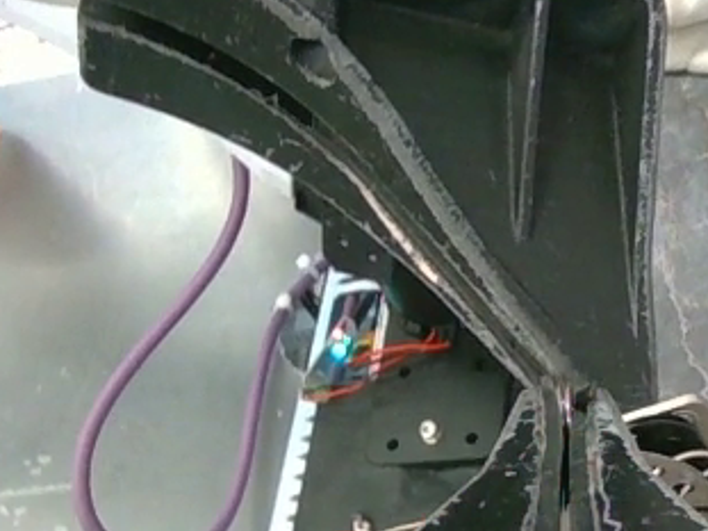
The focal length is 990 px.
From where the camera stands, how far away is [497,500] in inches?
3.78

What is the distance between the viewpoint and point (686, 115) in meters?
0.530

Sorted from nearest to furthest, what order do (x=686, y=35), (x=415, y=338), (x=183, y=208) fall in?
(x=415, y=338) → (x=686, y=35) → (x=183, y=208)

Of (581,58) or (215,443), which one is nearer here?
(581,58)

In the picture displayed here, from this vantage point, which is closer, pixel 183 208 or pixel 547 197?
pixel 547 197

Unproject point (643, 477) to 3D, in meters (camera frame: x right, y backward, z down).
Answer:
(0.030, -0.100, 0.022)

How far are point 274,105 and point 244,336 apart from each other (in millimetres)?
398

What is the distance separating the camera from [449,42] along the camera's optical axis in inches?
7.21

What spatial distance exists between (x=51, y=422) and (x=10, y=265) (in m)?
0.146

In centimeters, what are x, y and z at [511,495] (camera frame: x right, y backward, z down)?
(1.6, -9.8, 2.3)

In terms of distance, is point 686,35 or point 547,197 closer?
point 547,197

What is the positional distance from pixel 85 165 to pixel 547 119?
1.952 ft

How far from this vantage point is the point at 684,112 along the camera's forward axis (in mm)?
531

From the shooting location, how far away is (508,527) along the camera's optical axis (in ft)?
0.293

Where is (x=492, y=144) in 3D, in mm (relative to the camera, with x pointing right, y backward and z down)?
(25, -175, -22)

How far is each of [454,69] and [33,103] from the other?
677mm

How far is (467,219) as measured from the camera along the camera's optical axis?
0.549 ft

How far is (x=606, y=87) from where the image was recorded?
185mm

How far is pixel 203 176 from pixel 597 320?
1.735ft

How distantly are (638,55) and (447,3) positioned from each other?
0.036 m

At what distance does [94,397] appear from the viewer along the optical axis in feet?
1.949

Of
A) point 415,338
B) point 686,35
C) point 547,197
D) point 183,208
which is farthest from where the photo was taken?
point 183,208

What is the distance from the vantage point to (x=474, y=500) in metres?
0.097
